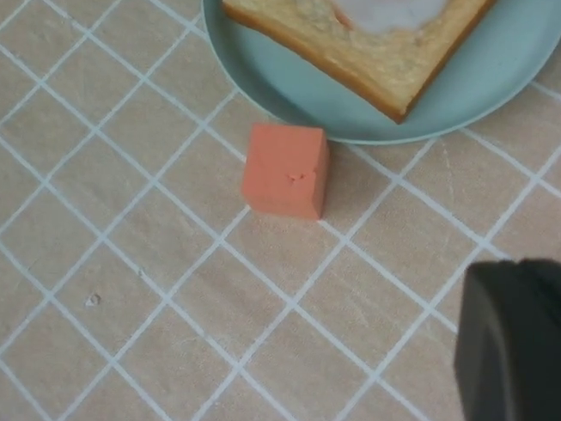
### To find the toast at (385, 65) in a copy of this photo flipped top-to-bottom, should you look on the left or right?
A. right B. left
A

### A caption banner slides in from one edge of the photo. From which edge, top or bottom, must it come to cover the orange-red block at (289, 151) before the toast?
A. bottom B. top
A

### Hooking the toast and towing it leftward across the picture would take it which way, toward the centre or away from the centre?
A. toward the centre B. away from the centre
A

